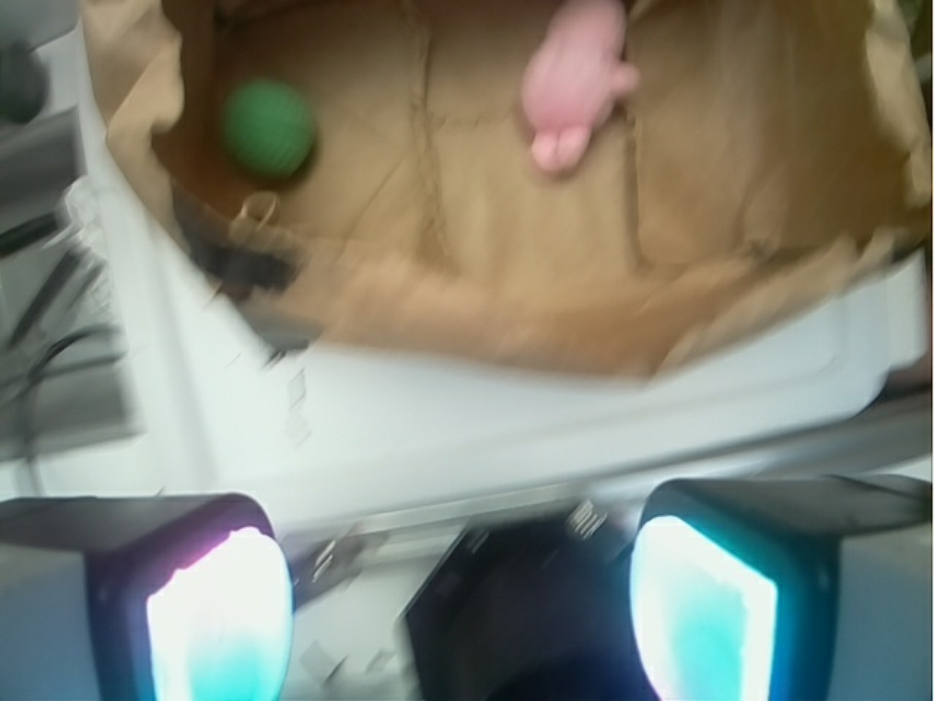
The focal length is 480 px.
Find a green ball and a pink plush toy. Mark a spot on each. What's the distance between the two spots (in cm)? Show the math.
Green ball: pixel (267, 116), depth ≈ 22.3 cm
Pink plush toy: pixel (575, 79), depth ≈ 21.5 cm
Offset across the image ≈ 14.5 cm
Depth offset = 22.3 - 21.5 = 0.8 cm
Distance = √(offset across the image² + depth offset²) = √(14.5² + 0.8²) = 14.5 cm
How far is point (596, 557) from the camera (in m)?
0.235
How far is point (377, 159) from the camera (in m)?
0.248
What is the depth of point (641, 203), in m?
0.254
